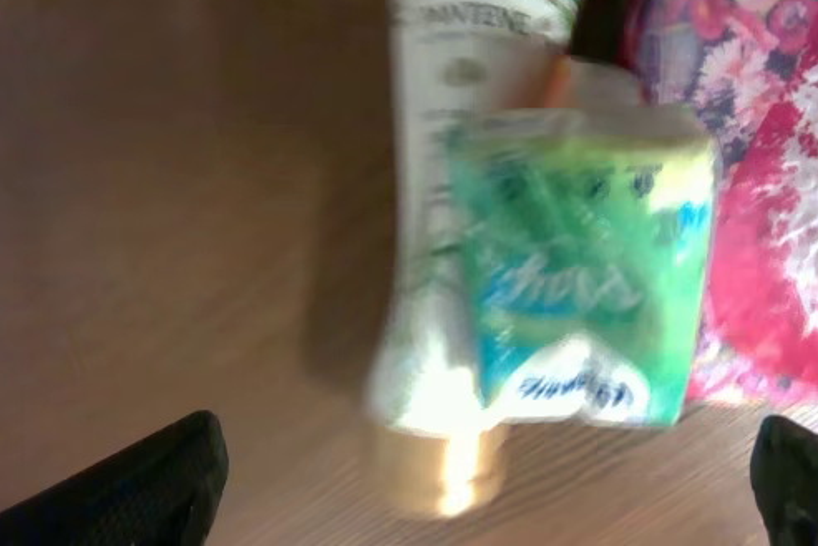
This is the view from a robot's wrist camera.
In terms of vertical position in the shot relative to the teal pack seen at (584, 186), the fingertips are further down.
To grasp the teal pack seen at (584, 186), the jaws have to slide right.
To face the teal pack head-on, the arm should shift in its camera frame up.
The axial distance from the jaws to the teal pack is 35 millimetres.
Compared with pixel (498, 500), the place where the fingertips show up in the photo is higher.
